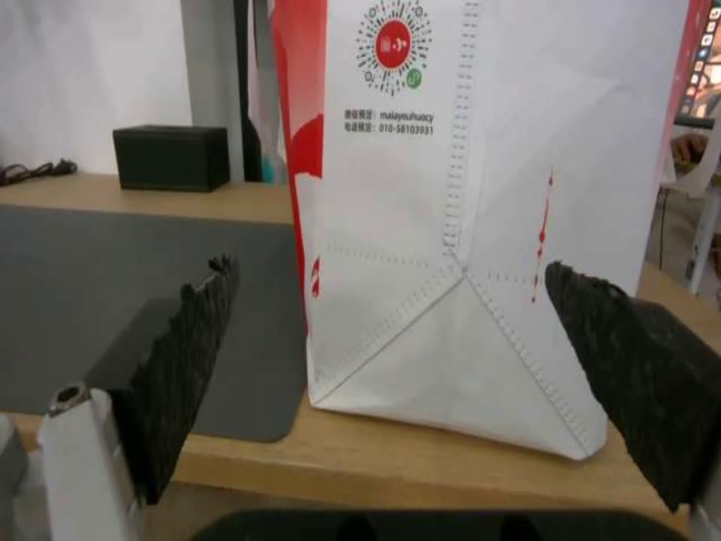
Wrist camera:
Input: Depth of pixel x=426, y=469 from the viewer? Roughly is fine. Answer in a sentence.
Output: Pixel x=426, y=469 is at a depth of 0.24 meters.
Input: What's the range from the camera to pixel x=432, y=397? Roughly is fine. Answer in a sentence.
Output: Pixel x=432, y=397 is at a depth of 0.25 meters.
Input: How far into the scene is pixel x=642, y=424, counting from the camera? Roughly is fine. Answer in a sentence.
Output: The distance between the lens and pixel x=642, y=424 is 0.08 meters.
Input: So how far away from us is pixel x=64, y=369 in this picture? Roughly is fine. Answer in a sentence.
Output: Along the camera's viewing axis, pixel x=64, y=369 is 0.33 meters out.
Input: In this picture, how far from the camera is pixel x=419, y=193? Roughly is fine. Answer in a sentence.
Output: From the look of it, pixel x=419, y=193 is 0.22 meters from the camera.
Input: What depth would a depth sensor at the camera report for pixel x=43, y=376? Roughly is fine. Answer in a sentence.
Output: Along the camera's viewing axis, pixel x=43, y=376 is 0.32 meters out.
